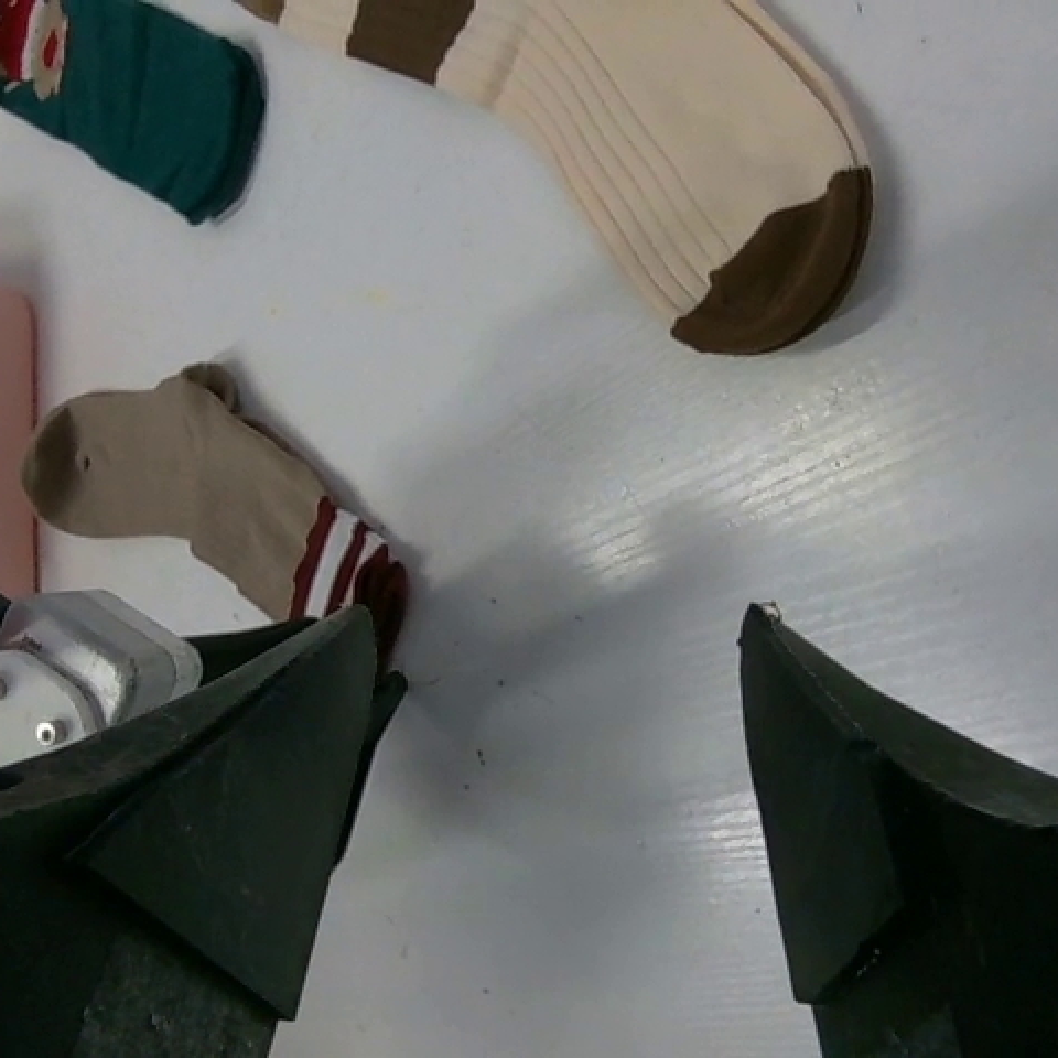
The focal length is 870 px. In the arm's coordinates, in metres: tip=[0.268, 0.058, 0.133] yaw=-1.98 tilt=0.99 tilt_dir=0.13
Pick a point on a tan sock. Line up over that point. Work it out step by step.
Tan sock: pixel (162, 461)
Where the gripper would land: (841, 561)
Error right in the picture ≈ -0.360 m
Error up in the picture ≈ 0.027 m
Picture right, in the arm's axes = (cos(yaw), sin(yaw)) = (cos(-1.98), sin(-1.98)) = (-0.398, -0.917)
Picture up, in the arm's axes = (-sin(yaw), cos(yaw)) = (0.917, -0.398)
Move = error right × picture right + error up × picture up = -0.360 × (-0.398, -0.917) + 0.027 × (0.917, -0.398) = (0.168, 0.319) m
Goal = tip + move = (0.268, 0.058) + (0.168, 0.319) = (0.436, 0.377) m
Length of the move = √(0.168² + 0.319²) = 0.361 m
Lined up to begin with (within 0.02 m)? 0.361 ≥ 0.02, so no
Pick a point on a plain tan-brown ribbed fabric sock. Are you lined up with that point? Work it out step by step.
Plain tan-brown ribbed fabric sock: pixel (702, 137)
Where the gripper would land: (841, 561)
Error right in the picture ≈ -0.043 m
Error up in the picture ≈ 0.125 m
Picture right, in the arm's axes = (cos(yaw), sin(yaw)) = (cos(-1.98), sin(-1.98)) = (-0.398, -0.917)
Picture up, in the arm's axes = (-sin(yaw), cos(yaw)) = (0.917, -0.398)
Move = error right × picture right + error up × picture up = -0.043 × (-0.398, -0.917) + 0.125 × (0.917, -0.398) = (0.132, -0.010) m
Goal = tip + move = (0.268, 0.058) + (0.132, -0.010) = (0.400, 0.048) m
Length of the move = √(0.132² + (-0.010)²) = 0.132 m
Lined up (within 0.02 m)? 0.132 ≥ 0.02, so no
